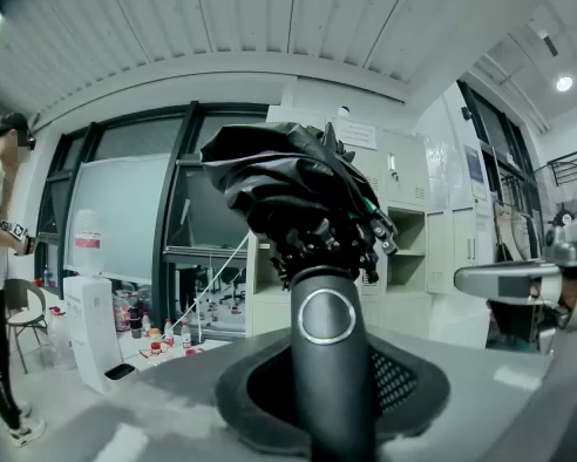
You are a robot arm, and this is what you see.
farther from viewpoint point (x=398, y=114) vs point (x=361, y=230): point (x=398, y=114)
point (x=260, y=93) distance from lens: 143.0 cm
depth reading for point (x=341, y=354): 7.1 cm
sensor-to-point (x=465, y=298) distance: 60.5 cm
